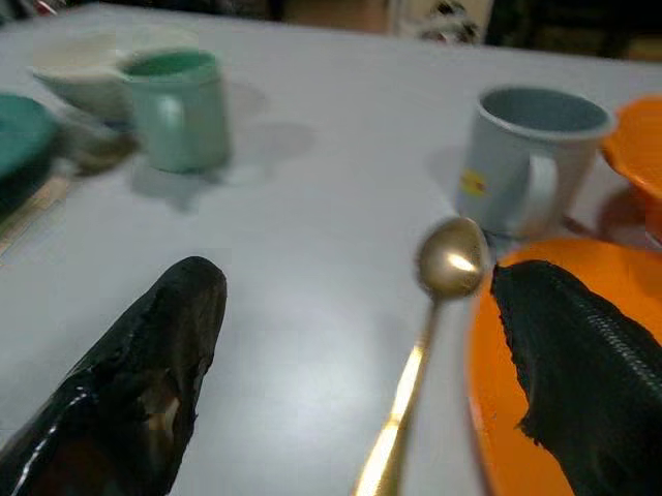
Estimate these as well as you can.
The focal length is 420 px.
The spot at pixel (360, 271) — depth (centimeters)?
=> 26.4 centimeters.
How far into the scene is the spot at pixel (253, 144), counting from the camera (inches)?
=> 15.3 inches.
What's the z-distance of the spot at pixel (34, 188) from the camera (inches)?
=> 13.0 inches.
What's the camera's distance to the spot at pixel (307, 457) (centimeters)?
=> 18.0 centimeters.
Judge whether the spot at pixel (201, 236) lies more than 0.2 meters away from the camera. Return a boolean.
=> True
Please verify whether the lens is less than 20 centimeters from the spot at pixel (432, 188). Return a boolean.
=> False
